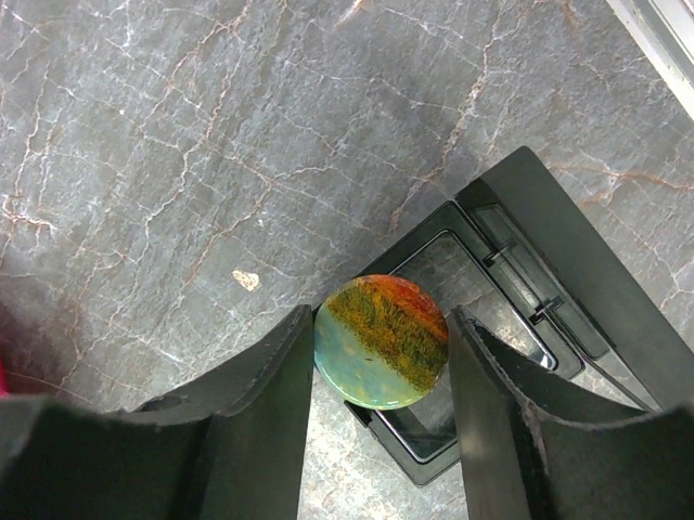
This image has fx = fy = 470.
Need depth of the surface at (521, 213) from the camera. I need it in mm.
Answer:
I'd say 81 millimeters.
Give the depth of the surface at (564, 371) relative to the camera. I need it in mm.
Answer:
Close to 148 millimeters.
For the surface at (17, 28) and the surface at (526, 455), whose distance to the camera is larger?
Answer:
The surface at (17, 28) is further.
